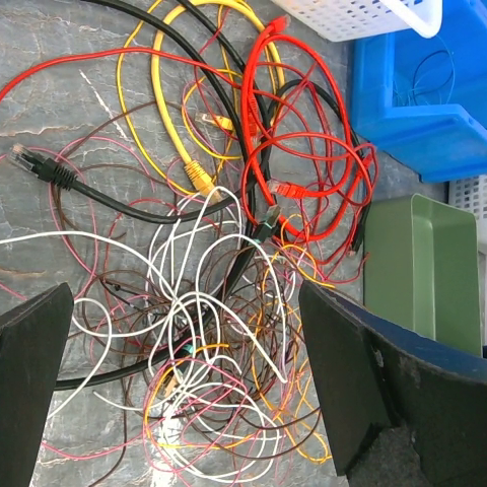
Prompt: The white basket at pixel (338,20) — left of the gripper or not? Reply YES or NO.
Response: NO

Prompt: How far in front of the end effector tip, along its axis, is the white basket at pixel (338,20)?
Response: approx. 0.355 m

